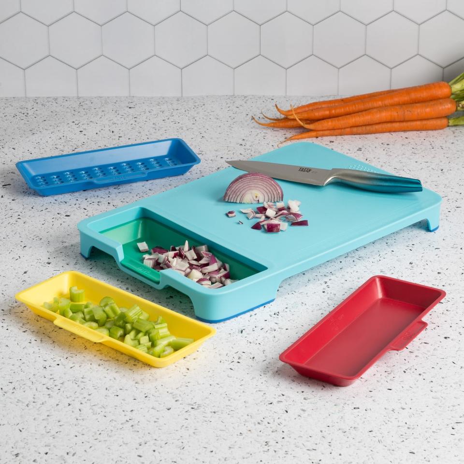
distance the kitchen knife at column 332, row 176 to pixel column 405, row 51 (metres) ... 0.57
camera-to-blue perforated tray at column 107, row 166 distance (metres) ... 1.53
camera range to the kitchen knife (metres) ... 1.38
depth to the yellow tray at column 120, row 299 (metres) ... 1.17
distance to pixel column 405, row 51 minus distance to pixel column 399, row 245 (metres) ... 0.55
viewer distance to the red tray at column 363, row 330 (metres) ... 1.15
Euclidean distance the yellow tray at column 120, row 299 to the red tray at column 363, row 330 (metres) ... 0.26
